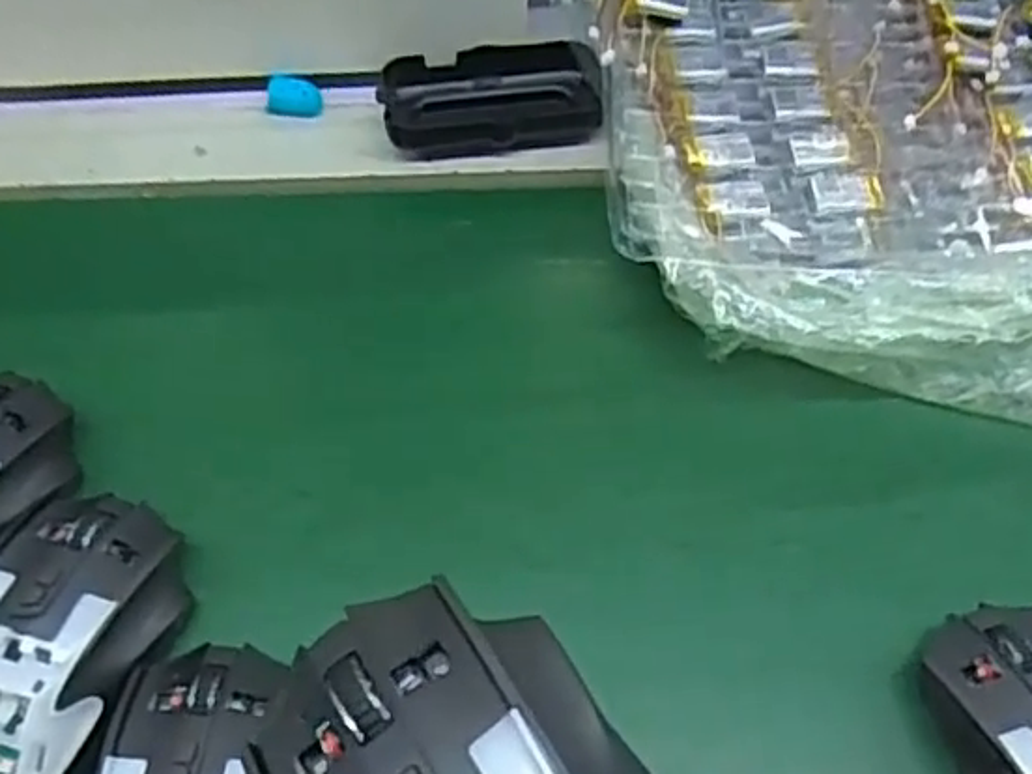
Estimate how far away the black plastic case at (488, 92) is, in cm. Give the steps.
Endpoints: (383, 112), (602, 86)
Actual size ~ 10.8 cm
Size in pixels = sqrt((602 - 383)**2 + (112 - 86)**2) = 221 px
Focal length ~ 1050 px
Depth = focal length * actual size / size in pixels = 1050 * 10.8 / 221 = 51.3 cm
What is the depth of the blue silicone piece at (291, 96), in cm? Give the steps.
Endpoints: (266, 96), (322, 97)
Actual size ~ 2.8 cm
Size in pixels = sqrt((322 - 266)**2 + (97 - 96)**2) = 56 px
Depth = focal length * actual size / size in pixels = 1050 * 2.8 / 56 = 52.5 cm
